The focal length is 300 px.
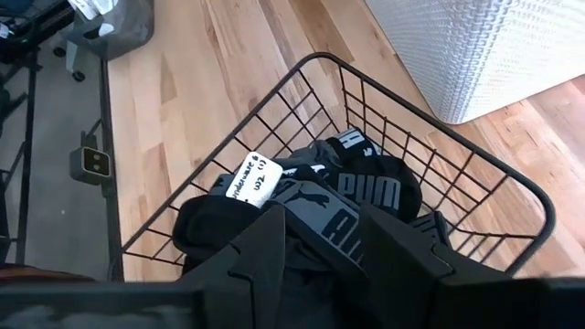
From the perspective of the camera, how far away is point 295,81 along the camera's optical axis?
412 mm

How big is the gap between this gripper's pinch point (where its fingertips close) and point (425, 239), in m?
0.040

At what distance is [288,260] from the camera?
0.674 feet

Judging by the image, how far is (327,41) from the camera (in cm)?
41.6

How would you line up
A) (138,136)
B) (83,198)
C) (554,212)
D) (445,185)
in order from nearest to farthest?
(554,212), (445,185), (138,136), (83,198)

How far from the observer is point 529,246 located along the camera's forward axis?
168 mm

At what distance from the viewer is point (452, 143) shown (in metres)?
0.319

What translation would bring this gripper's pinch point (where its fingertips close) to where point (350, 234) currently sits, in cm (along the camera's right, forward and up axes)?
(2.6, 10.0, -3.0)

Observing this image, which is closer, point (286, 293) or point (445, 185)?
point (286, 293)

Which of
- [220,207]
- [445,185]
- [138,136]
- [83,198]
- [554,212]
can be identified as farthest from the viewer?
[83,198]

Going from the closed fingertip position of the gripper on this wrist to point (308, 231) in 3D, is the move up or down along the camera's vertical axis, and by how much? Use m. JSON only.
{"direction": "down", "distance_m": 0.029}

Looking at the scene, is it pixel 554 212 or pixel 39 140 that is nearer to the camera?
pixel 554 212

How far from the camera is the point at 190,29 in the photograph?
519 millimetres

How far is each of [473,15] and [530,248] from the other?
0.447 ft

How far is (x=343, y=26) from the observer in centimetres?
41.6

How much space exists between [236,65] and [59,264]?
1.805 meters

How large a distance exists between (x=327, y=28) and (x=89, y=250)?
1.760m

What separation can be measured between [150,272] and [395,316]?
39.3 cm

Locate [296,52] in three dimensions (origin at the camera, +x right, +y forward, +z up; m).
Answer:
(-0.003, 0.427, 0.163)

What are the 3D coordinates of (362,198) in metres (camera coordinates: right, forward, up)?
(0.054, 0.253, -0.028)

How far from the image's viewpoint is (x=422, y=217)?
252 mm

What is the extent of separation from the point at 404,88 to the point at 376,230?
313mm

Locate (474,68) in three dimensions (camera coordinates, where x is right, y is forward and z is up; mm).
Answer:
(128, 214, 70)

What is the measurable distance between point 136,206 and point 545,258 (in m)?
0.487

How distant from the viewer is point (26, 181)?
192.5 cm

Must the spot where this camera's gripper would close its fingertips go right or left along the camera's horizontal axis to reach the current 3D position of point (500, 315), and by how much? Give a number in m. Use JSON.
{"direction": "right", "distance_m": 0.018}

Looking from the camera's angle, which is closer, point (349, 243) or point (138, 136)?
point (349, 243)
